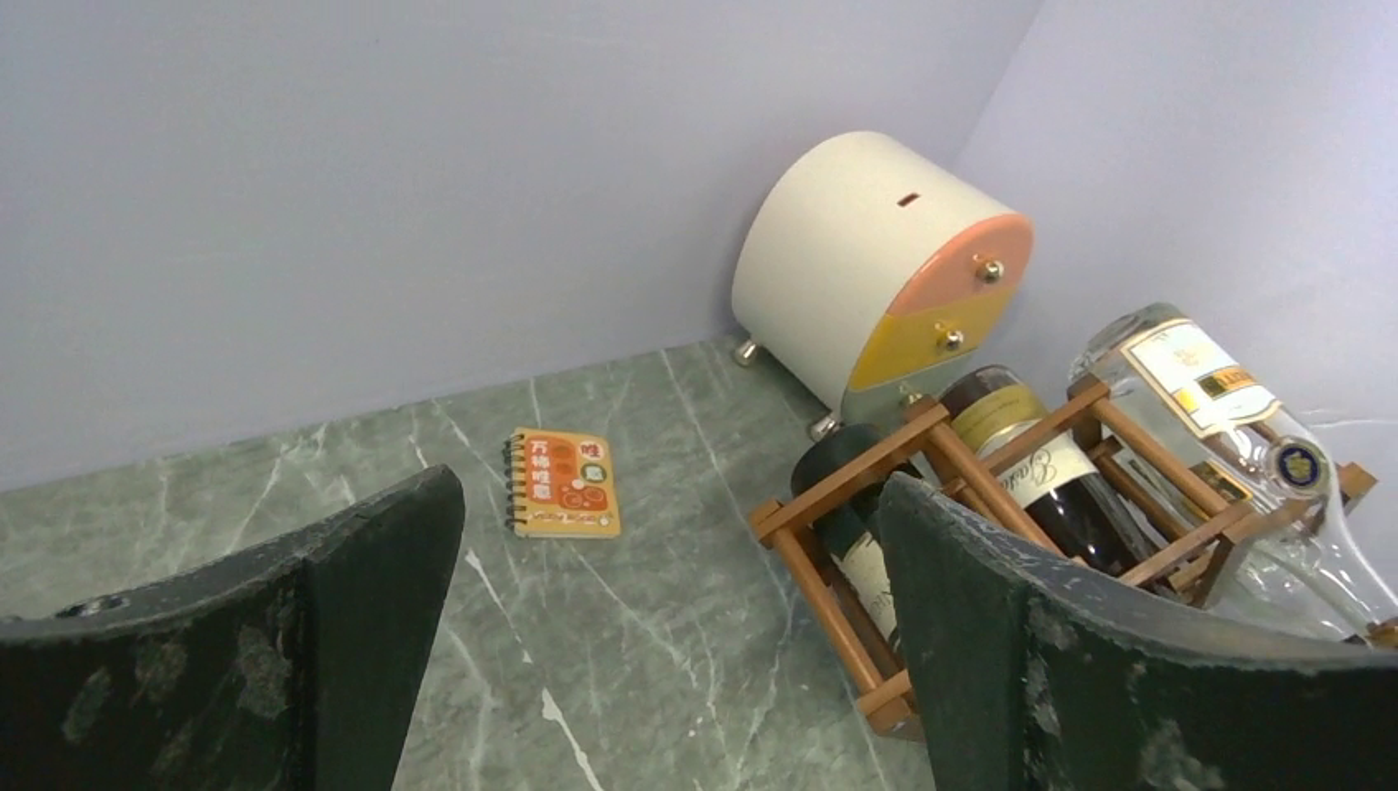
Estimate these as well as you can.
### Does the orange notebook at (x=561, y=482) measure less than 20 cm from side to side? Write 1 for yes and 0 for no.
1

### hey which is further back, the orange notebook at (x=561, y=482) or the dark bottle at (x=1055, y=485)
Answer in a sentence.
Given the orange notebook at (x=561, y=482) and the dark bottle at (x=1055, y=485), the farther one from the lens is the orange notebook.

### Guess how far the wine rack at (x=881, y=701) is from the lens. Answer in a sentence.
The range from the camera to the wine rack at (x=881, y=701) is 32.7 cm.

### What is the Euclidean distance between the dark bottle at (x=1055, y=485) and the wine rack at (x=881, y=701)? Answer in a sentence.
A straight line from the dark bottle at (x=1055, y=485) to the wine rack at (x=881, y=701) would be 22.6 cm long.

